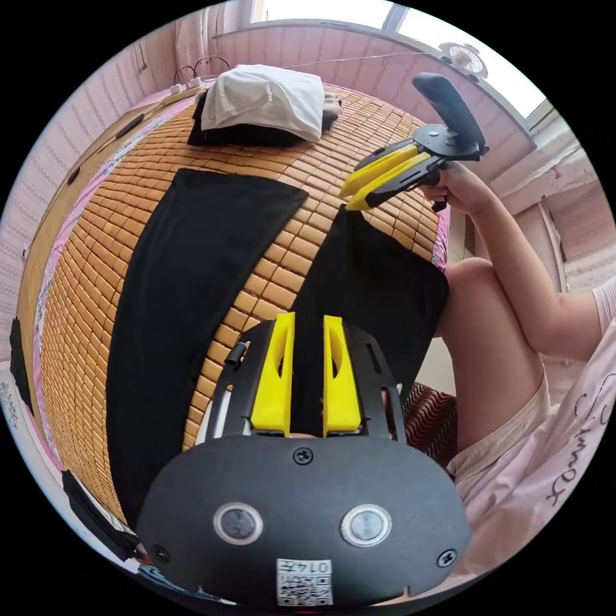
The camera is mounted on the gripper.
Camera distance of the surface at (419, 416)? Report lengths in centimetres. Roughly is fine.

It's 47 centimetres away.

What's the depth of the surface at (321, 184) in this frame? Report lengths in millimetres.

The depth is 292 millimetres.

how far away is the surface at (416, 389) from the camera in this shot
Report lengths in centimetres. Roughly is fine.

Approximately 59 centimetres.

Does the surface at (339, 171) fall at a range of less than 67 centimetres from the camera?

Yes

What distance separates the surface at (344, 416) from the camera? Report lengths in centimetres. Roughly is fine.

Maybe 6 centimetres.

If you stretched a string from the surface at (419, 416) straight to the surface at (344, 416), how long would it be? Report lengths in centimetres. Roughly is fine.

approx 61 centimetres

